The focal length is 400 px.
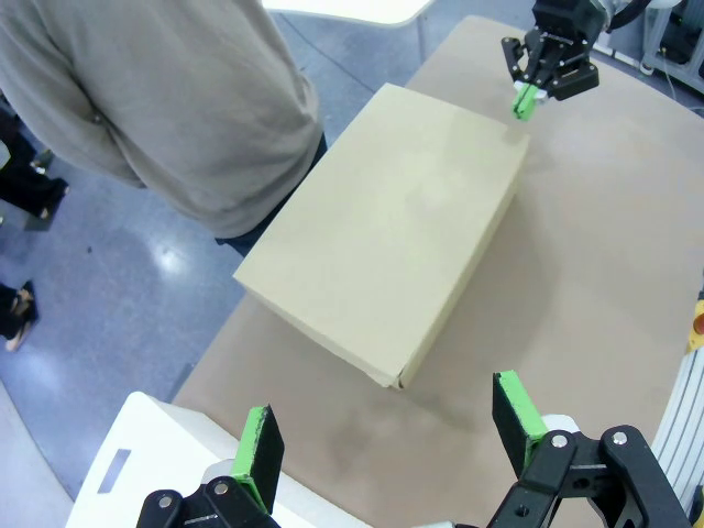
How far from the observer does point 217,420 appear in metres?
0.502

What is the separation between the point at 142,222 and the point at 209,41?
1.764 metres

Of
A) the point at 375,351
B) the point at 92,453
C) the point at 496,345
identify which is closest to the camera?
the point at 375,351

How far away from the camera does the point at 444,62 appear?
0.675 meters

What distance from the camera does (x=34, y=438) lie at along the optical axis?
1602 mm

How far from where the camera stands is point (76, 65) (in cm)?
37.6

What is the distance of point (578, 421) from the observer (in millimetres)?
421

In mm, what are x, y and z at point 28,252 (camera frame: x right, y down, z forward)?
(-2231, -121, 2108)

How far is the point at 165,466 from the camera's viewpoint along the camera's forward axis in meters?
0.444

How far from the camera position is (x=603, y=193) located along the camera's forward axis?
20.72 inches

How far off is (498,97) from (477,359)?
45.1 cm

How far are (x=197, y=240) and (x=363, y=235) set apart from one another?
1.585 m

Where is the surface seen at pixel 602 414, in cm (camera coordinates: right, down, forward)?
(31.9, 18.4, 41.8)

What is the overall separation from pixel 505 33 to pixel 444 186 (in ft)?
1.715

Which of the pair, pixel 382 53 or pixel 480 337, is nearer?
pixel 480 337

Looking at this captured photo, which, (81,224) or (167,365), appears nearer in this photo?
(167,365)

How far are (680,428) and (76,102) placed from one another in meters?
1.067

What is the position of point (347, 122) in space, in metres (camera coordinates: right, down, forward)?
(-0.023, -0.694, 1.798)

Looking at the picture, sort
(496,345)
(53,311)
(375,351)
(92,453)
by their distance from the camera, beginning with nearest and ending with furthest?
(375,351) < (496,345) < (92,453) < (53,311)

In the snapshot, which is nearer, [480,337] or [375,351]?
[375,351]

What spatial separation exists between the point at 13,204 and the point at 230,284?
1804mm

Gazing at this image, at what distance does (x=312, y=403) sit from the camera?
19.33 inches

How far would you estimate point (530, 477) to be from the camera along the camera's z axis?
8.1 cm
